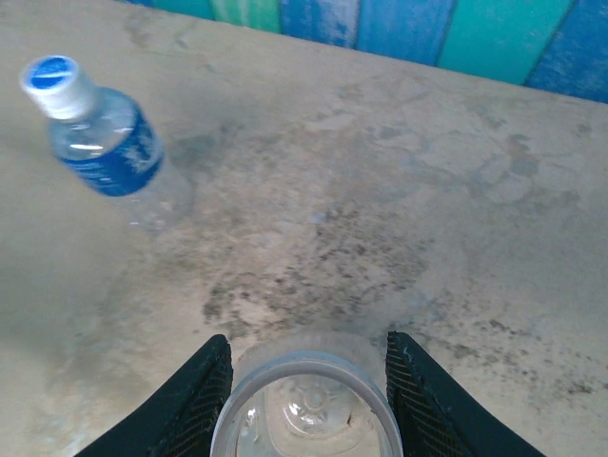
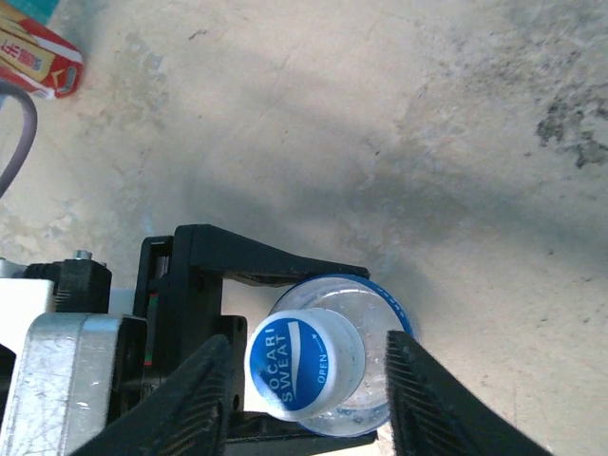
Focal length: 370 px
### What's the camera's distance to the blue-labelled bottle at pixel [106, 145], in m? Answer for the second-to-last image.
0.236 metres

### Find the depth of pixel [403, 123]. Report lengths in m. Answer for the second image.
0.278 metres

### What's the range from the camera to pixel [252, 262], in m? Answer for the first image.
0.322 metres

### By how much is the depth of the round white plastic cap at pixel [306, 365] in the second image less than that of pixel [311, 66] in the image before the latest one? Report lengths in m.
0.314 metres

